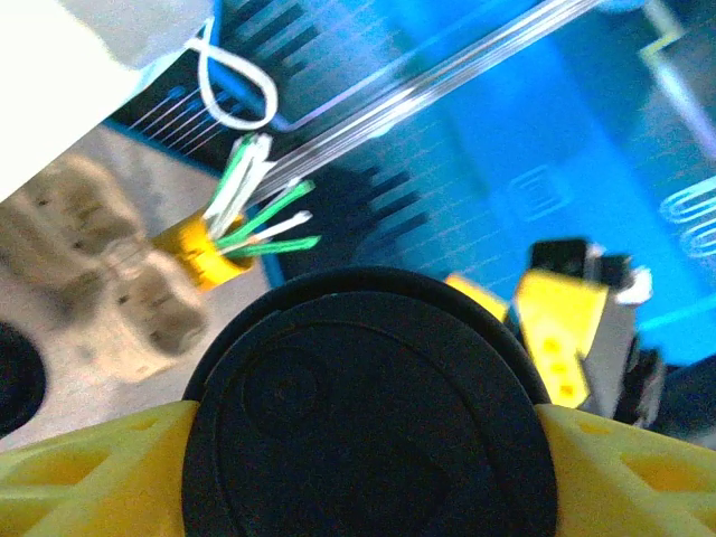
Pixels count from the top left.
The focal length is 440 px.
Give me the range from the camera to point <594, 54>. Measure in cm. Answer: Looks like 67.6 centimeters.
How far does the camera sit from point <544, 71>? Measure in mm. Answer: The depth is 704 millimeters.
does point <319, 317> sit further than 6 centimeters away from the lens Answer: yes
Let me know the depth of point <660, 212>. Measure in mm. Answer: 615 millimeters, roughly.
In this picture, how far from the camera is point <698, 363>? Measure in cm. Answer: 27.6 centimeters.
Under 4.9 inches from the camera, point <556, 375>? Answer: no
